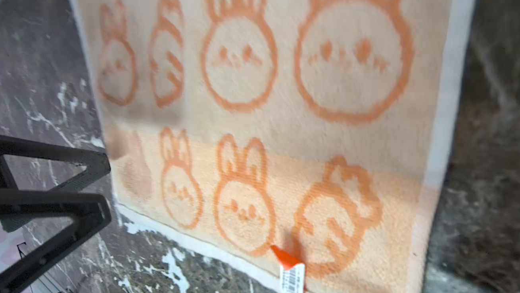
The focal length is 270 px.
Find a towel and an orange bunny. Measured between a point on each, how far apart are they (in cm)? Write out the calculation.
Towel: at (274, 57), depth ≈ 12.4 cm
Orange bunny: at (354, 51), depth ≈ 10.6 cm
Difference in the image plane ≈ 3.3 cm
Depth difference = 12.4 - 10.6 = 1.8 cm
Distance = sqrt(difference in the image plane^2 + depth difference^2) = sqrt(3.3^2 + 1.8^2) = 3.8 cm
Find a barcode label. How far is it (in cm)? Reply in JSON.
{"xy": [293, 276], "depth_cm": 15.2}
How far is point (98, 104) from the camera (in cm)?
23.2
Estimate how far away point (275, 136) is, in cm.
13.6
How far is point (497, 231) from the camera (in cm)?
9.8
